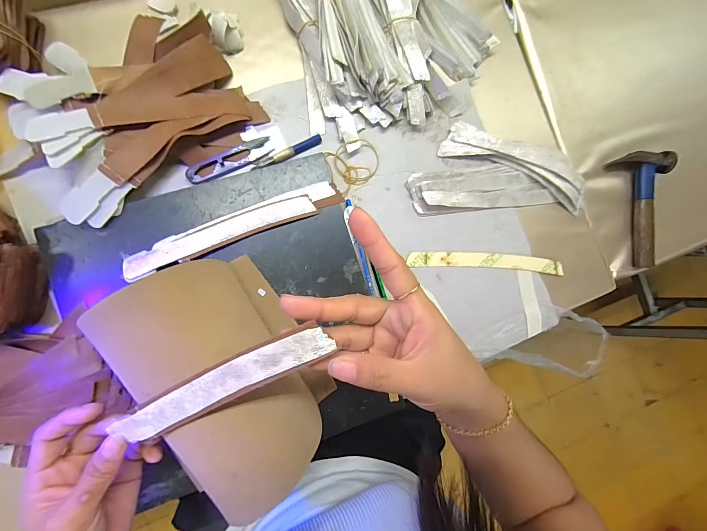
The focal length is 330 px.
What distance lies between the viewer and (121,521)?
0.26m

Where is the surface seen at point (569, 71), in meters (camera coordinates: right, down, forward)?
(0.300, -0.270, 0.454)

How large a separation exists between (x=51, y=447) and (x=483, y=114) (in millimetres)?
538

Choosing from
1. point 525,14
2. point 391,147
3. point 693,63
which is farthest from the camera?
point 693,63

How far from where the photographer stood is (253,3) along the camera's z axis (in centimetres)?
39.2

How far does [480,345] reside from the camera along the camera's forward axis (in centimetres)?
40.2

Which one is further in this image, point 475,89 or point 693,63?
point 693,63

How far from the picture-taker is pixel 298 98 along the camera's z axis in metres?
0.39

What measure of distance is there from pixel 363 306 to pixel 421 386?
6.0cm

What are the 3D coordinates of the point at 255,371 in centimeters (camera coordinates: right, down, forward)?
(-6.0, 6.5, 20.1)

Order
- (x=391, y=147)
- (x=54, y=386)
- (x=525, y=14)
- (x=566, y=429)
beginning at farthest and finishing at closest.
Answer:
(x=566, y=429)
(x=525, y=14)
(x=391, y=147)
(x=54, y=386)

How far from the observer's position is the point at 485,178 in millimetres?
409

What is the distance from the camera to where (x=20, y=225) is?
34.4 cm

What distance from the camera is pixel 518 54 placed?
43.9cm

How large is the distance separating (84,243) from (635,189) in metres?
0.68

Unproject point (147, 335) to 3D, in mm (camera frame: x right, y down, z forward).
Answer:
(-139, 47, 222)

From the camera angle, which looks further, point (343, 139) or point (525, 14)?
point (525, 14)

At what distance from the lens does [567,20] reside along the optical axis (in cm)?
45.0

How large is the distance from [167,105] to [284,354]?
0.30m

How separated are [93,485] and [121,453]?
23 mm

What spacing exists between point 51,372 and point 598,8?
78.7 cm

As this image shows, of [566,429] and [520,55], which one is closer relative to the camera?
[520,55]

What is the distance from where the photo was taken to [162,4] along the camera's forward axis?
37.2cm
